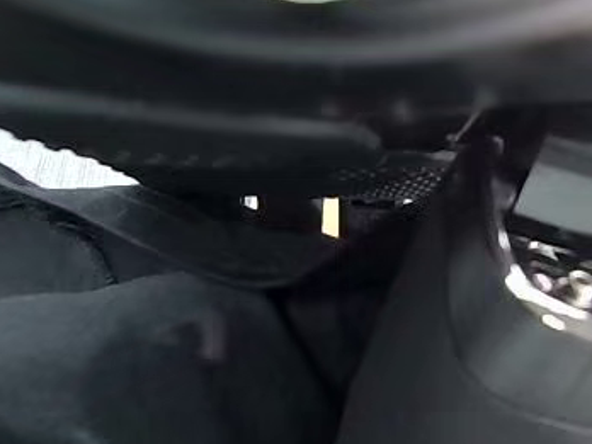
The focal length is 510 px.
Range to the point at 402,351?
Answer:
7.1 cm
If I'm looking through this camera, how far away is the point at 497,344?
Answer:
5.9 cm
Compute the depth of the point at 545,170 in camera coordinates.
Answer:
6.4 cm
